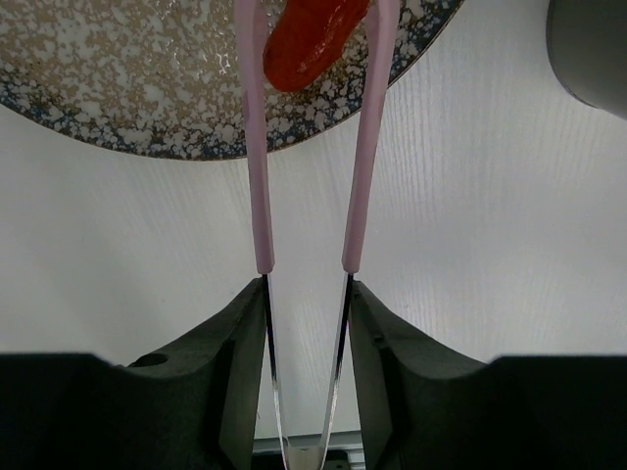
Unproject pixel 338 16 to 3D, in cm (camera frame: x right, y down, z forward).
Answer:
(0.9, -8.6, 14.7)

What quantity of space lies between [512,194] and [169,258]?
22.0 centimetres

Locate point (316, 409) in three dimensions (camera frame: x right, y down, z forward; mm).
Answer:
(2, 160, 355)

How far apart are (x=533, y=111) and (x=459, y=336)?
0.569ft

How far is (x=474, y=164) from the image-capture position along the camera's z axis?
21.5 centimetres

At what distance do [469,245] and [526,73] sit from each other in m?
0.105

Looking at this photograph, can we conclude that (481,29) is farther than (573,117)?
No

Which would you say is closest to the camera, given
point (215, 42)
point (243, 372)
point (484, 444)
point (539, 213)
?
point (484, 444)

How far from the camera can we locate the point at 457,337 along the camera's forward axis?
0.297m

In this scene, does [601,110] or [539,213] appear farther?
[539,213]

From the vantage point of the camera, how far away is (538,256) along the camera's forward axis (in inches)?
9.88

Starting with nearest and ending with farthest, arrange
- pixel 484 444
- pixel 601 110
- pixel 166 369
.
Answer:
pixel 484 444
pixel 166 369
pixel 601 110

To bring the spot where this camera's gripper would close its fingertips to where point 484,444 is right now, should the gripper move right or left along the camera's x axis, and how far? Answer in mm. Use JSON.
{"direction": "right", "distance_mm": 20}

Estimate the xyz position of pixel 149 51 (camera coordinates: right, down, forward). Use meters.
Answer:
(-0.077, -0.088, 0.177)

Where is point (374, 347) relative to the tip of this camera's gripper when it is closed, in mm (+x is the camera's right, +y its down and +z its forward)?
(16, 5, -62)

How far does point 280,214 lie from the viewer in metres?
0.235

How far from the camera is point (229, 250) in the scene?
9.89 inches

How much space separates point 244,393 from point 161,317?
219mm

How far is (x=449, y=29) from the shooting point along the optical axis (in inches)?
6.96

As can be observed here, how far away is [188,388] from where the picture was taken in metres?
0.052

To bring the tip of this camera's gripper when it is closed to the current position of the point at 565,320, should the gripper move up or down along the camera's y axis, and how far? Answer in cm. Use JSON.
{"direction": "down", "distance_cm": 4.3}

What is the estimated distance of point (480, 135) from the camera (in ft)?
0.673

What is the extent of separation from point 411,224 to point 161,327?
0.203m

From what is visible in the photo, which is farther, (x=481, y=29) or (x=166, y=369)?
(x=481, y=29)

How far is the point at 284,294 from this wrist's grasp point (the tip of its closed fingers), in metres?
0.126

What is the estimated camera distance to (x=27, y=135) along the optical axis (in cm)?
20.8
